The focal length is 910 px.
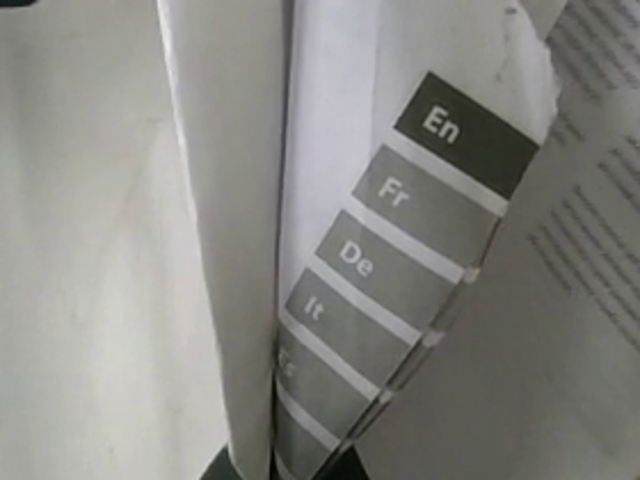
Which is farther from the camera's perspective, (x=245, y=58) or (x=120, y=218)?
(x=120, y=218)

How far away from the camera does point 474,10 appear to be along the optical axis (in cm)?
10.7

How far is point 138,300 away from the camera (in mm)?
319

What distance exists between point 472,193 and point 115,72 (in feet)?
0.880

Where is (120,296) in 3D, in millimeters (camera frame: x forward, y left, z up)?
(326, 72, -20)

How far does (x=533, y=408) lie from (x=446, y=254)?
0.124m

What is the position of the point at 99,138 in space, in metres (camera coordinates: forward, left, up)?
(0.348, 0.084, 0.038)

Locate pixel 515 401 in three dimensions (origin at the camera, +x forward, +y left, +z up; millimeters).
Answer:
(217, -48, -39)

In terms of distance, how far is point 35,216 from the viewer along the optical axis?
36.7 cm

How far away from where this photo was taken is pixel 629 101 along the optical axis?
0.212 metres

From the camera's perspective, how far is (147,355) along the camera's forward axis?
31.2 centimetres

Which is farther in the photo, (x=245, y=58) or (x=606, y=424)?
(x=606, y=424)

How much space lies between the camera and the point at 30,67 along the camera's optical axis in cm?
38.6

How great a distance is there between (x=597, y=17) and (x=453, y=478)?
0.118 m

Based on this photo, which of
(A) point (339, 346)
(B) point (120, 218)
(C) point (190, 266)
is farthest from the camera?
(B) point (120, 218)

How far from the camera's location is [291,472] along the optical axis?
0.104 metres

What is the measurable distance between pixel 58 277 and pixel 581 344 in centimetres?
21.5

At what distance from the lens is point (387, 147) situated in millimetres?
106

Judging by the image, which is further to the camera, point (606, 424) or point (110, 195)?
point (110, 195)

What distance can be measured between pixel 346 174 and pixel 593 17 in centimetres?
13.8

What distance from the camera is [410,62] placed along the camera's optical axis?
0.352 feet

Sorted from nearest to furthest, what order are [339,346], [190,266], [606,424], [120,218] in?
[339,346]
[606,424]
[190,266]
[120,218]
